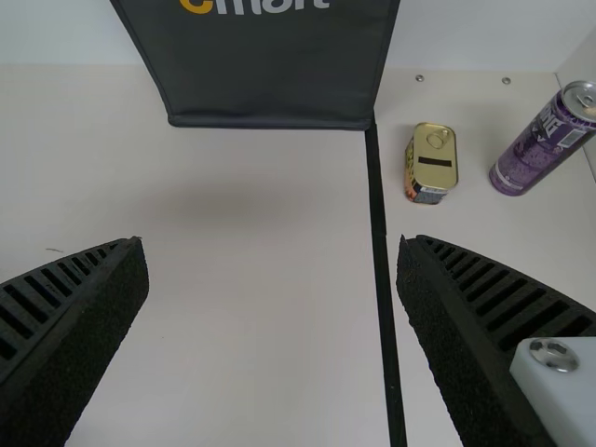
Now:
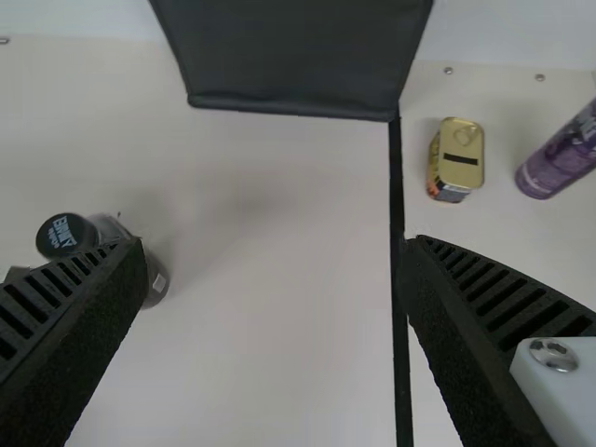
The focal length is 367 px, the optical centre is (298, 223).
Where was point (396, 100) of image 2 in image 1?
[370, 108]
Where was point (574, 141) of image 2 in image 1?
[538, 138]
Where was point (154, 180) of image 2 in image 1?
[138, 199]
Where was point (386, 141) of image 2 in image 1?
[364, 148]
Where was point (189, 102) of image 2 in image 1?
[170, 122]
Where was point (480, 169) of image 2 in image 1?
[454, 170]
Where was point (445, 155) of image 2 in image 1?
[420, 158]
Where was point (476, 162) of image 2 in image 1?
[450, 164]
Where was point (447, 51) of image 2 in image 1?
[417, 60]
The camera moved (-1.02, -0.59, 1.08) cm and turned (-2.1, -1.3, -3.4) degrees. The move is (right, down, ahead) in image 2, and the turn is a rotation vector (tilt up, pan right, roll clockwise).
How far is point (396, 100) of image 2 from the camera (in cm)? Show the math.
In image 1: (370, 108)
Lens distortion: small
Corrected for the turn = (370, 108) rotated by (2.1, 1.3, 3.4) degrees = (387, 97)
Parallax in x = 387 - 396 = -9 px, too small to triangulate
Depth by eye ≈ 49.2 cm
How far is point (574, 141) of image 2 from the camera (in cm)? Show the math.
In image 1: (538, 138)
Lens distortion: small
Corrected for the turn = (538, 138) rotated by (2.1, 1.3, 3.4) degrees = (557, 137)
Parallax in x = 557 - 574 = -17 px
Pixels from centre = 557 - 298 = 259 px
Depth = (focal length × move right - pixels from centre × move ahead) / parallax = (367 × (-1.02) - 259 × 1.08) / (-17) = (-374.34 - 279.72) / (-17) = -654.06 / (-17) = 38.5 cm
